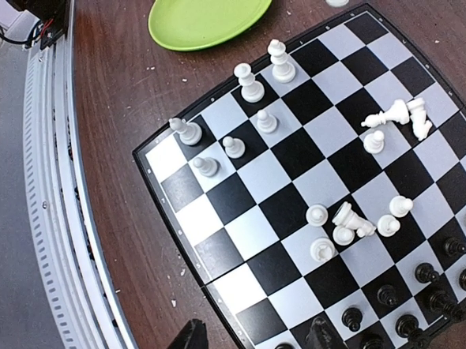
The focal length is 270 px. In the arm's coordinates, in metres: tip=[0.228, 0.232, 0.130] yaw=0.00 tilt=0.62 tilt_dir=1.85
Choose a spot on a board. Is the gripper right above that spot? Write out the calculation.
Board: pixel (233, 198)
Going straight down, the gripper lands at: (283, 284)
Error right in the picture: about -0.037 m
Error up in the picture: about 0.067 m
Picture right, in the arm's axes = (cos(yaw), sin(yaw)) = (cos(0.00), sin(0.00)) = (1.000, 0.000)
Picture up, in the arm's axes = (-sin(yaw), cos(yaw)) = (0.000, 1.000)
Move = error right * picture right + error up * picture up = -0.037 * (1.000, 0.000) + 0.067 * (0.000, 1.000) = (-0.037, 0.067) m
New position = tip + move = (0.228, 0.232) + (-0.037, 0.067) = (0.191, 0.299) m
Length of the move = sqrt((-0.037)^2 + 0.067^2) = 0.077 m
Lined up (within 0.02 m)? 0.077 >= 0.02, so no
